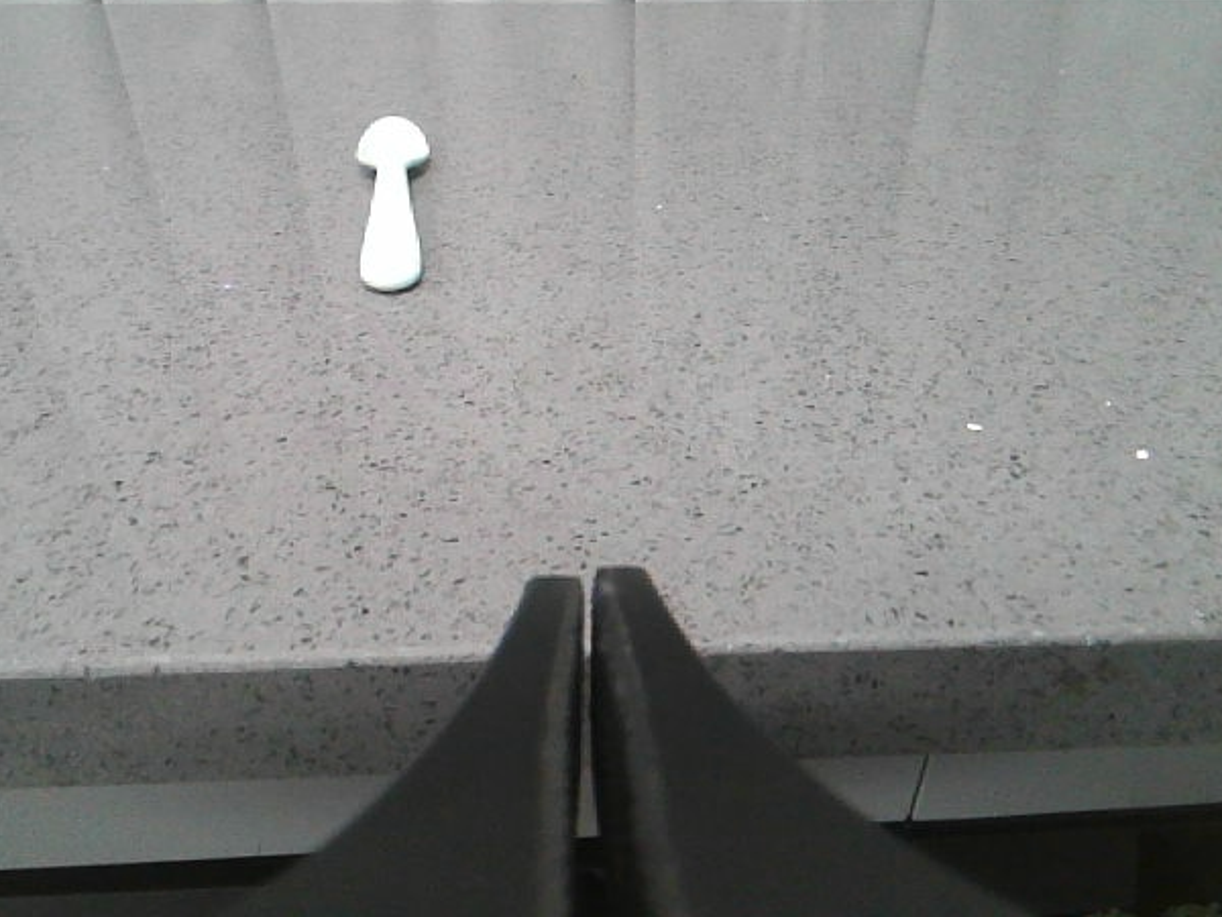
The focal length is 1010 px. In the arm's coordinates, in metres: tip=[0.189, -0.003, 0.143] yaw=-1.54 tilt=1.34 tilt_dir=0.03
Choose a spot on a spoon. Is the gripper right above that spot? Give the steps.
Spoon: pixel (390, 221)
Going straight down, the gripper lands: below the picture
Offset right in the picture ≈ -0.068 m
Offset up in the picture ≈ 0.276 m
Picture right, in the arm's axes = (cos(yaw), sin(yaw)) = (cos(-1.54), sin(-1.54)) = (0.031, -1.000)
Picture up, in the arm's axes = (-sin(yaw), cos(yaw)) = (1.000, 0.031)
Move = offset right · picture right + offset up · picture up = -0.068 · (0.031, -1.000) + 0.276 · (1.000, 0.031) = (0.274, 0.077) m
Goal = tip + move = (0.189, -0.003) + (0.274, 0.077) = (0.463, 0.074) m
Distance to move = √(0.274² + 0.077²) = 0.285 m
Lined up (within 0.02 m)? 0.285 ≥ 0.02, so no
